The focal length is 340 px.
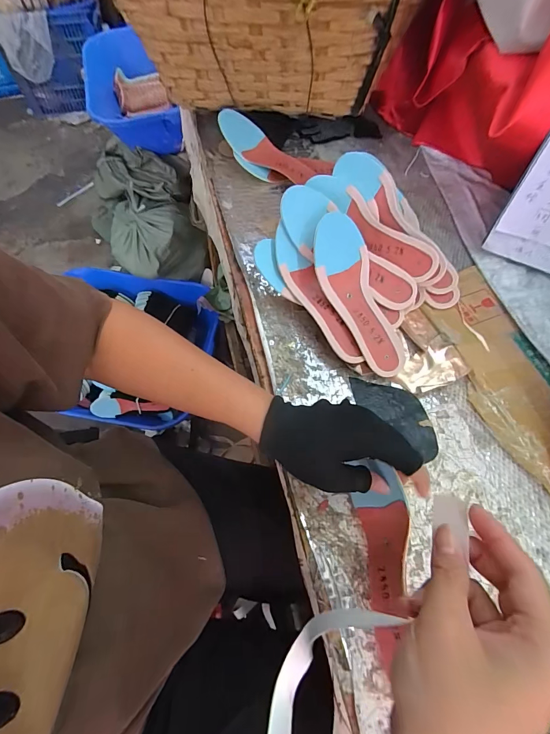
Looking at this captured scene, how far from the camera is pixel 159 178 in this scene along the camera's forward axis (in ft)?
3.686

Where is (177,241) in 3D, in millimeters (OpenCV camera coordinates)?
(-312, -403, 1100)

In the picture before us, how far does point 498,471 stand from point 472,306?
0.219 metres

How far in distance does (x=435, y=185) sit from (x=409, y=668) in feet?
2.150

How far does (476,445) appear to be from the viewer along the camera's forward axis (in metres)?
0.386

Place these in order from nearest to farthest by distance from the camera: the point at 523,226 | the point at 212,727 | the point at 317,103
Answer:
the point at 212,727, the point at 523,226, the point at 317,103

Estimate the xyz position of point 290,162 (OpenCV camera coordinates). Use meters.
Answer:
(0.026, -0.346, 0.578)

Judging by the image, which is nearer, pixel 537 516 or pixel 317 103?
pixel 537 516

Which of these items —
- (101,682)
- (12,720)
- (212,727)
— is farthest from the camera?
(212,727)

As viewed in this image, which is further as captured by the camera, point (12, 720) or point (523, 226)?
point (523, 226)

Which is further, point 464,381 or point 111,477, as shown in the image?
point 464,381

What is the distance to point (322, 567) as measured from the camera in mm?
326

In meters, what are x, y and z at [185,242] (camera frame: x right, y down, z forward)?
(-0.288, -0.402, 1.108)

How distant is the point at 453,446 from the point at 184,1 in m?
0.670

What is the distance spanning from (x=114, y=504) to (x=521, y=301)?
564mm

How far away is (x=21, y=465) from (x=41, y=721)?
145mm

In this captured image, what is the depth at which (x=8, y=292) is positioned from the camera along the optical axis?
0.251 meters

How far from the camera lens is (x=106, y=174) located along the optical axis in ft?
3.877

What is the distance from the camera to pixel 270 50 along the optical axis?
1.615ft

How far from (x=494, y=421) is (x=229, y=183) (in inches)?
20.97

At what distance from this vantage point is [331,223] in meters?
0.423

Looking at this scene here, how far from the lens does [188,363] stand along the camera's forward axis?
1.083 ft

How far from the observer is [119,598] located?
0.310 meters
